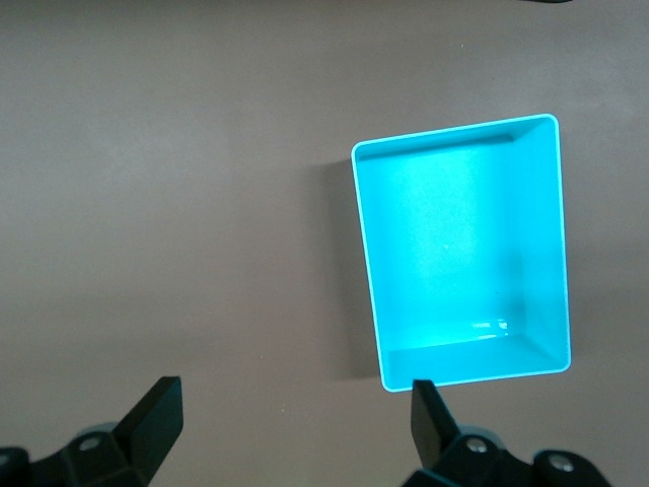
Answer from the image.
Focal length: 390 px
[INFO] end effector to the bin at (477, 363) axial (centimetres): 35.4
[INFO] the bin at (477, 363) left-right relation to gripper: right
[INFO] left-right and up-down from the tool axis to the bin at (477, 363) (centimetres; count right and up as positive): (21.9, -14.5)
